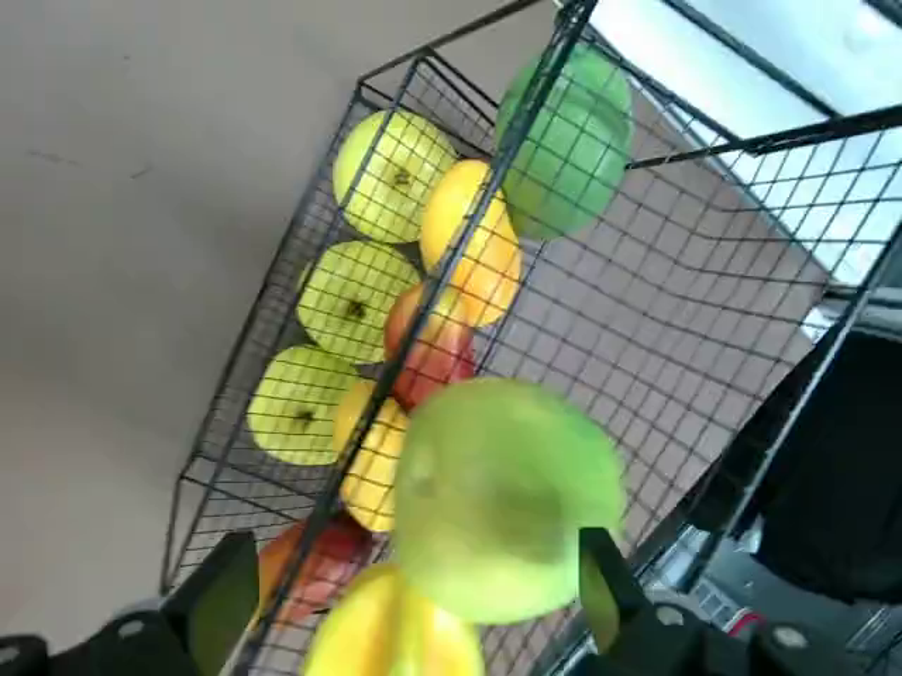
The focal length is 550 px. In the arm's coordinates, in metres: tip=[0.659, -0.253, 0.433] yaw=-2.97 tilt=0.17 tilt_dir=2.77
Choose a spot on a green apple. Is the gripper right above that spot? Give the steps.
Green apple: at (508, 493)
Going straight down, the gripper lands at: (417, 497)
Gap right in the image ≈ 0.027 m
Gap up in the image ≈ 0.005 m
Image right, in the arm's axes = (cos(yaw), sin(yaw)) = (cos(-2.97), sin(-2.97)) = (-0.985, -0.171)
Image up, in the arm's axes = (-sin(yaw), cos(yaw)) = (0.171, -0.985)
Move = gap right * image right + gap up * image up = 0.027 * (-0.985, -0.171) + 0.005 * (0.171, -0.985) = (-0.026, -0.010) m
New position = tip + move = (0.659, -0.253) + (-0.026, -0.010) = (0.633, -0.263) m
Distance to move = sqrt((-0.026)^2 + (-0.010)^2) = 0.028 m
Lined up (within 0.02 m)? 0.028 >= 0.02, so no
